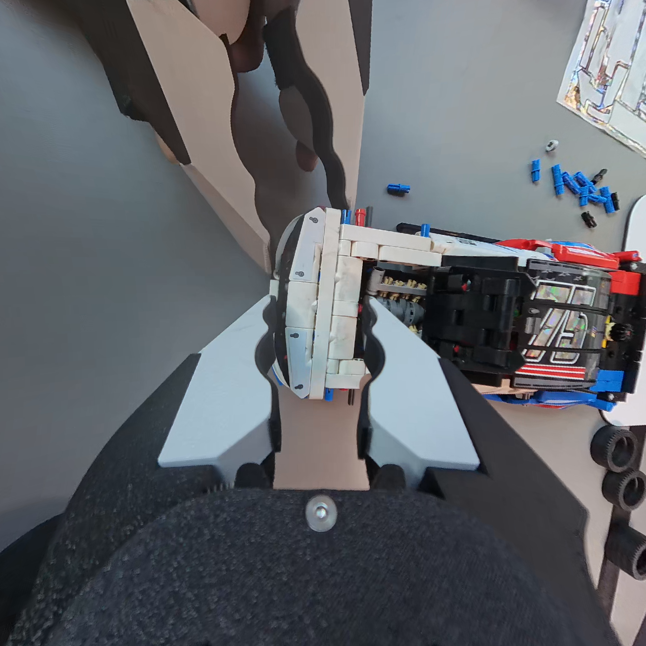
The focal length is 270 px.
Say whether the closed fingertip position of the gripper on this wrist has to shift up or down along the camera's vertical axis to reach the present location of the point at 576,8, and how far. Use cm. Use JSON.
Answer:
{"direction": "up", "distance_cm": 24.1}

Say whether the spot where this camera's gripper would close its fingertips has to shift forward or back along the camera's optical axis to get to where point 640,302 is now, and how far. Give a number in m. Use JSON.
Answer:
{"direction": "forward", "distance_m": 0.044}

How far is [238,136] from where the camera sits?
0.553 feet

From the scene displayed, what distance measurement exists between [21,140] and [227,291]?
127 mm

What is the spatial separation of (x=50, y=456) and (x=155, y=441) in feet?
0.524

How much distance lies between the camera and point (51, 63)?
0.143m

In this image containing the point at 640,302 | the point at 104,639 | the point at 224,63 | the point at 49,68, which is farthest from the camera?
the point at 640,302

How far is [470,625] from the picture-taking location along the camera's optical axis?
3.8cm

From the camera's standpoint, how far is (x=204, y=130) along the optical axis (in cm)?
9.9

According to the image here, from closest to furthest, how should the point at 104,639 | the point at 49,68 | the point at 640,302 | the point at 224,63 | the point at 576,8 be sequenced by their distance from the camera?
the point at 104,639, the point at 224,63, the point at 49,68, the point at 640,302, the point at 576,8

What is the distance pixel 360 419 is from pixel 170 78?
124mm

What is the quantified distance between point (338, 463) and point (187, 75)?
0.750ft

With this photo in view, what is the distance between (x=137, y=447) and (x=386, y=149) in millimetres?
218

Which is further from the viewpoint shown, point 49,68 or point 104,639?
point 49,68

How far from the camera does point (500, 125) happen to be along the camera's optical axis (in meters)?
0.213

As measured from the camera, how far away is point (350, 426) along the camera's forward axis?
20.5cm

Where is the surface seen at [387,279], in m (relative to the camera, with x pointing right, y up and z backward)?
(0.039, 0.026, -0.164)

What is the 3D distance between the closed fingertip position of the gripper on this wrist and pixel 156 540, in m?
0.122

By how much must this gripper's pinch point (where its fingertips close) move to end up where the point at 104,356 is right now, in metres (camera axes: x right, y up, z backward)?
(-0.130, -0.034, -0.009)

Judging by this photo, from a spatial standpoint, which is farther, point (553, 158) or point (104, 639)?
point (553, 158)

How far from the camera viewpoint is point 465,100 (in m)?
0.203

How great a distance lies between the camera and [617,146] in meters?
0.244

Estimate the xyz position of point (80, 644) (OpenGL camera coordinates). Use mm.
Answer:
(-33, -43, -36)

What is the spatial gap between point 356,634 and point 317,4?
6.63 inches

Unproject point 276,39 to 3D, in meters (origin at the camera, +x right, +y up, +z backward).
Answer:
(-0.018, 0.113, -0.108)

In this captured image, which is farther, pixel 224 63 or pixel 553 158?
pixel 553 158

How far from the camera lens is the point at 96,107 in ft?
0.490
